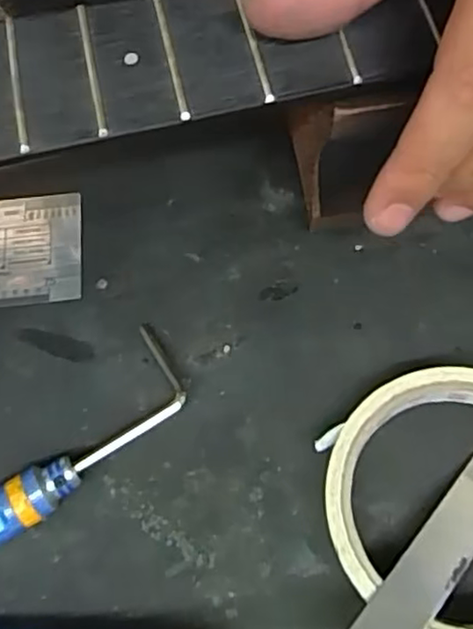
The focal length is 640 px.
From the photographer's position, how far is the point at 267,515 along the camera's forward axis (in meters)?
0.25

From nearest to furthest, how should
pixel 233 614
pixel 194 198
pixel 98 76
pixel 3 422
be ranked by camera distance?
pixel 98 76 → pixel 233 614 → pixel 3 422 → pixel 194 198

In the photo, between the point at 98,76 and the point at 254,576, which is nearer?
the point at 98,76

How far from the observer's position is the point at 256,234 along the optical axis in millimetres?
285

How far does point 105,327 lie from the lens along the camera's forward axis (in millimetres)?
274

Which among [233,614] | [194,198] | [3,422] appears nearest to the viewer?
[233,614]

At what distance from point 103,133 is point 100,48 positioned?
0.03 m

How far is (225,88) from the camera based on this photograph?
18.4cm

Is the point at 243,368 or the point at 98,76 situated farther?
the point at 243,368

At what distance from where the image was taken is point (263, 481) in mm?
254

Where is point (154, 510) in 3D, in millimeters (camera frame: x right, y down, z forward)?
(-32, 75, 253)

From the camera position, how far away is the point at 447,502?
0.796 feet

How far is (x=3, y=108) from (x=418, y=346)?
18.0 cm

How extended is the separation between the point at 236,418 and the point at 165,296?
6.0 cm

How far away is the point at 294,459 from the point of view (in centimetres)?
25.5

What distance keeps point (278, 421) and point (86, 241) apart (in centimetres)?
11.6

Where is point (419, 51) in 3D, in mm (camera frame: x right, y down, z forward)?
(56, -80, 191)

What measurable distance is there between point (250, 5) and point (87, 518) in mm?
191

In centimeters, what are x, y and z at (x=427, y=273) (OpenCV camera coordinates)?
(8.2, -1.8, 27.8)

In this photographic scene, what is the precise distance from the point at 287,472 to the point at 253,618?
5.2cm

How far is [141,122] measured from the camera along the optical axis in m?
0.18

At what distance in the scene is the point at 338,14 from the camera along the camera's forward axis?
0.18 metres
